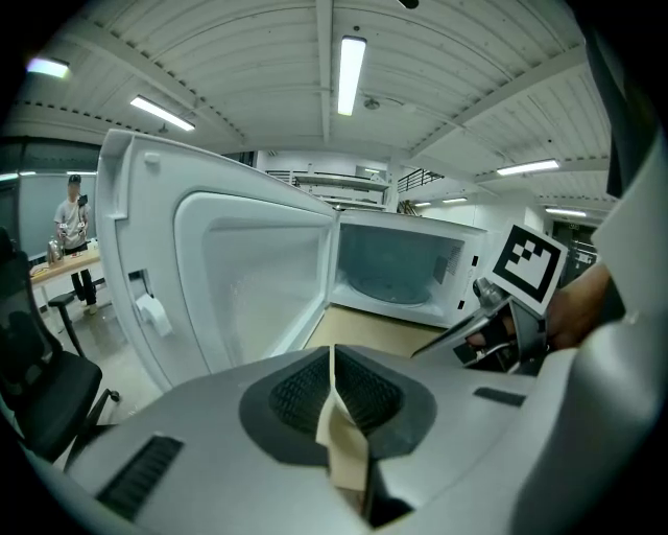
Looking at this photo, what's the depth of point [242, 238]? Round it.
About 11 cm
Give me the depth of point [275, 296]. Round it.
About 18 cm
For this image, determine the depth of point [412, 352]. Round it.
About 28 cm
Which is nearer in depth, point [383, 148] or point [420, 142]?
Point [420, 142]
